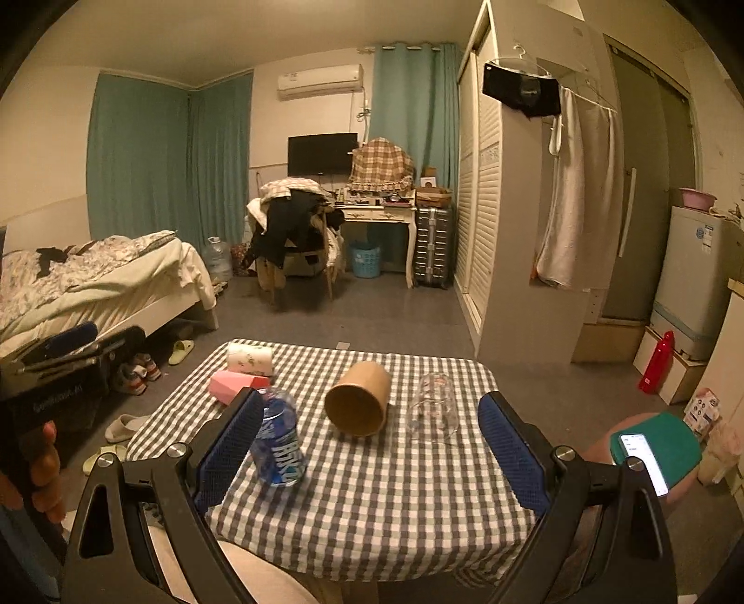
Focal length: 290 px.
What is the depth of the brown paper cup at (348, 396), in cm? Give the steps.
Actual size ≈ 8.7 cm
Edge pixels: (326, 392), (388, 403)
Size in the image = √((388 - 326)² + (403 - 392)²) = 63 px
Distance = focal length · actual size / size in the image = 290 · 8.7 / 63 = 40.0 cm
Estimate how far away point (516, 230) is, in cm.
116.8
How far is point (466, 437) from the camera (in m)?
0.377
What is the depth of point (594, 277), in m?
1.150
